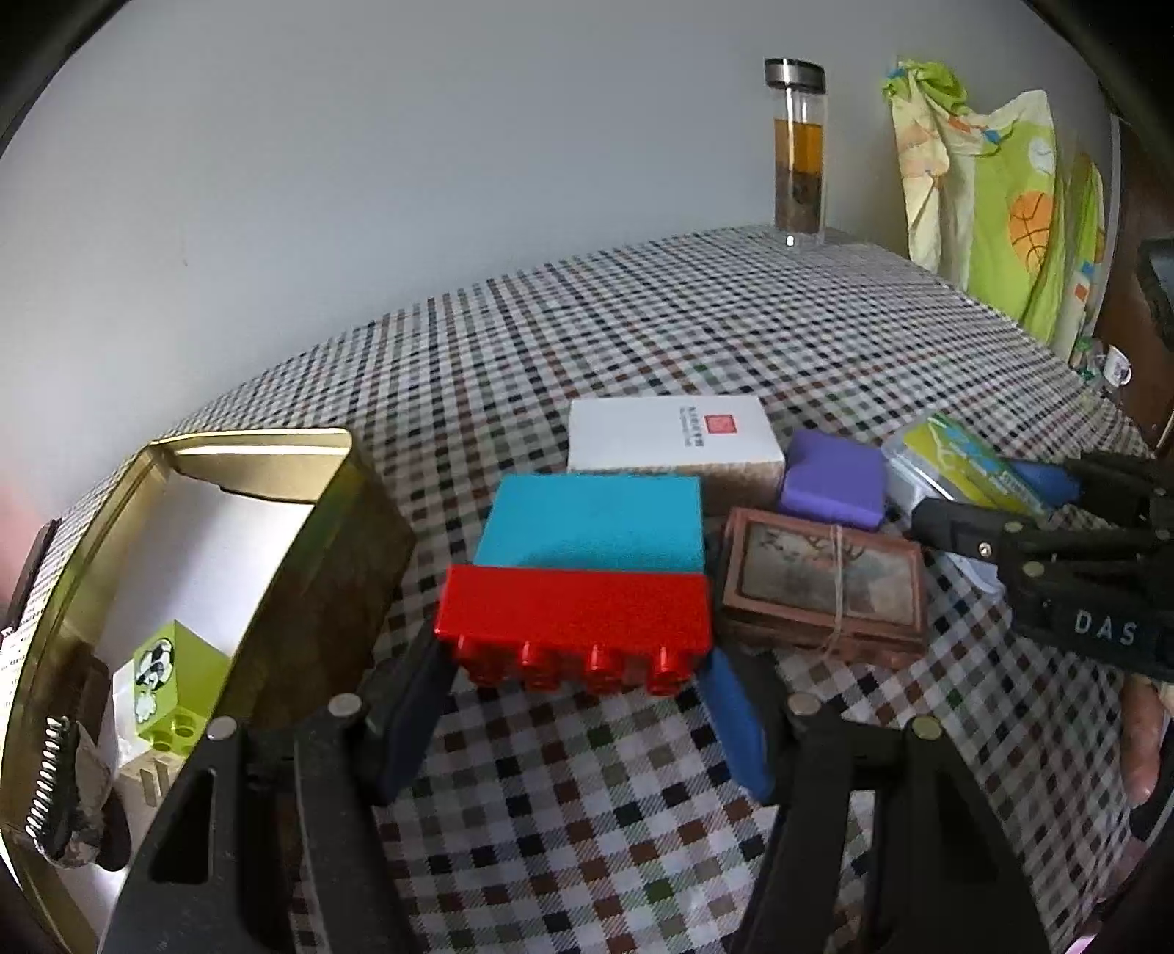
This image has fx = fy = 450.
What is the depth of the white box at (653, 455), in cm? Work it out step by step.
Actual span: about 7.2 cm
Opposite edges: (569, 455), (783, 455)
Apparent span = 783 - 569 = 214 px
Depth = focal length * actual span / apparent span = 450 * 7.2 / 214 = 15.1 cm
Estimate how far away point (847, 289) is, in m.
0.284
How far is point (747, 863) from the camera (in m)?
0.078
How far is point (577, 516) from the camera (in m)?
0.124
